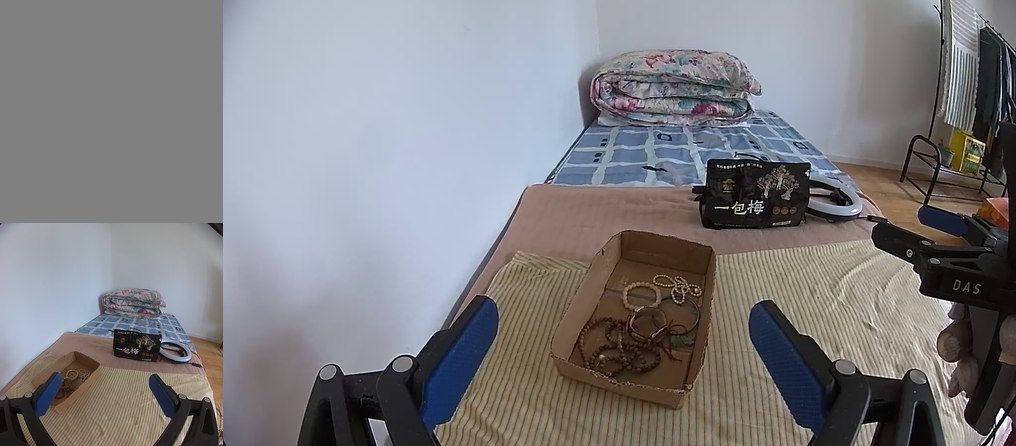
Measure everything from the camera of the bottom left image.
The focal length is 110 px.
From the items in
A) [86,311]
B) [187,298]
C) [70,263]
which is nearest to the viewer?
[70,263]

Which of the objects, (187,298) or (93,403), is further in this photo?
(187,298)

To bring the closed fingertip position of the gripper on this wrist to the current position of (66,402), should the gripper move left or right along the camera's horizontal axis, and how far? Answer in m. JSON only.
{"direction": "left", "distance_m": 0.130}

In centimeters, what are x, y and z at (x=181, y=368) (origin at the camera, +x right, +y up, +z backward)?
(37.3, -16.6, -44.3)

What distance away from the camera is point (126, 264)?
54.04 inches

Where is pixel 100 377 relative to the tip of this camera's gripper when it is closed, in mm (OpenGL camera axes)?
(-38, -136, -290)

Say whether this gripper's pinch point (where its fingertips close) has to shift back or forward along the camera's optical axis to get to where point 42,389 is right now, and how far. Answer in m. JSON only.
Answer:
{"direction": "back", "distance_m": 0.058}

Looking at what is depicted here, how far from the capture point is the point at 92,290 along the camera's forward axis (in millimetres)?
1082

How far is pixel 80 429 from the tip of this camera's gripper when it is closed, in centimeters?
26.8

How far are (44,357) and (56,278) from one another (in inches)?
20.95

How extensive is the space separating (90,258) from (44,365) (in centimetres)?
107.4

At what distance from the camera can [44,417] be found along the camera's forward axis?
8.83 inches

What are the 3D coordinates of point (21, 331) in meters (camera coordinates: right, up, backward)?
(-0.480, 0.026, -0.415)

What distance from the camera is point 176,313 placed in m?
1.446

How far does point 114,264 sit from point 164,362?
159.3 cm

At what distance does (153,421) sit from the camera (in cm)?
23.2

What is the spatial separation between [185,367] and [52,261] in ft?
3.362

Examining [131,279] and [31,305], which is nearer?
[31,305]

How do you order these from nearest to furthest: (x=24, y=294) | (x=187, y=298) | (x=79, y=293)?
(x=24, y=294) < (x=79, y=293) < (x=187, y=298)

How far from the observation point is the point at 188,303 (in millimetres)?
1299

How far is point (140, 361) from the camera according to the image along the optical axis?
0.514 metres

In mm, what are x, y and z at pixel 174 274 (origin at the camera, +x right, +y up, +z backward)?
(964, 920, -1205)

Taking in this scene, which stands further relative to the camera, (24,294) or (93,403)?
(24,294)

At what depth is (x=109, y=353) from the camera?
57.6cm

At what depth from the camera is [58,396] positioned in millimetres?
308

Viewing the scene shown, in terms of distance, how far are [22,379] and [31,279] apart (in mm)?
542

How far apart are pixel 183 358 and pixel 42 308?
2.835ft
